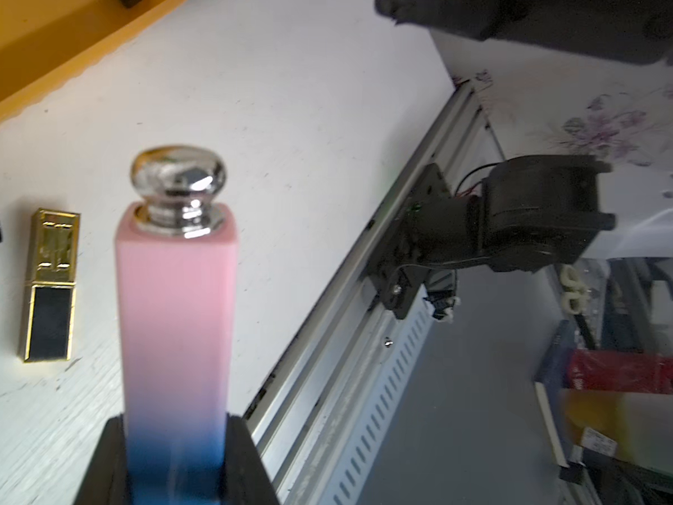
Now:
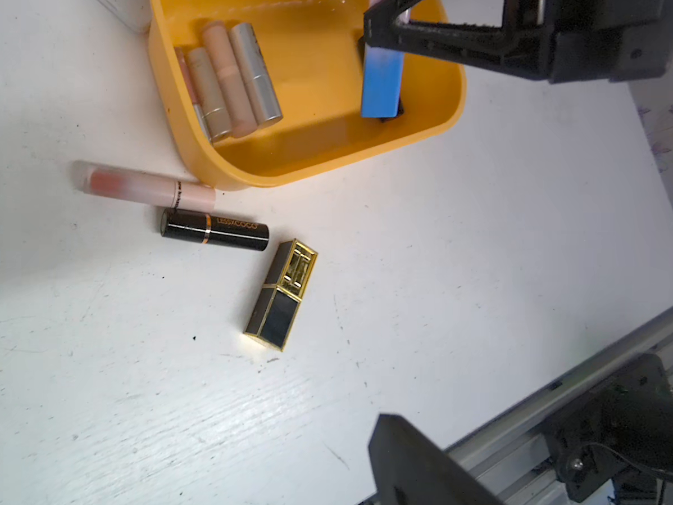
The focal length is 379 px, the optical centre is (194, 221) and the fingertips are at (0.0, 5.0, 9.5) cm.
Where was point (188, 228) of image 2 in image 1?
out of view
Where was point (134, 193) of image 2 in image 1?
out of view
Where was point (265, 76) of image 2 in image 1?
out of view
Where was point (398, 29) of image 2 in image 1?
out of view
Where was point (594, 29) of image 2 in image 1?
out of view
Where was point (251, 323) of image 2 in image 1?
[21, 342]
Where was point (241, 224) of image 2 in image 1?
out of view
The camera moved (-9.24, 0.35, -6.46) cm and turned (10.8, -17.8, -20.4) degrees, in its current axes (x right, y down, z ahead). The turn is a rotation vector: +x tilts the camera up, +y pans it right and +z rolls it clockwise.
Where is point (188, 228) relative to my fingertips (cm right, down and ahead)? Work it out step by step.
In image 1: out of view, so can't triangulate
Estimated depth ≈ 26.0 cm
Right of the camera = (x − centre x) × depth ÷ focal length = (188 − 194) × 26.0 ÷ 379 = -0.4 cm
Down from the camera = (y − centre y) × depth ÷ focal length = (228 − 221) × 26.0 ÷ 379 = 0.5 cm
From the fingertips = (right, down, depth) − fingertips = (-0.4, 0.5, 26.0) − (0.0, 5.0, 9.5) = (-0.4, -4.5, 16.5) cm
Would the fingertips close on that exact spot? no
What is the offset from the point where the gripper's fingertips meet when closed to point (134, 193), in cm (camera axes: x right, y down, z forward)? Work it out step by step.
In image 1: out of view, so can't triangulate
Estimated depth ≈ 25.6 cm
Right of the camera = (x − centre x) × depth ÷ focal length = (134 − 194) × 25.6 ÷ 379 = -4.1 cm
Down from the camera = (y − centre y) × depth ÷ focal length = (193 − 221) × 25.6 ÷ 379 = -1.9 cm
From the fingertips = (right, down, depth) − fingertips = (-4.1, -1.9, 25.6) − (0.0, 5.0, 9.5) = (-4.1, -6.9, 16.1) cm
Would the fingertips close on that exact spot? no
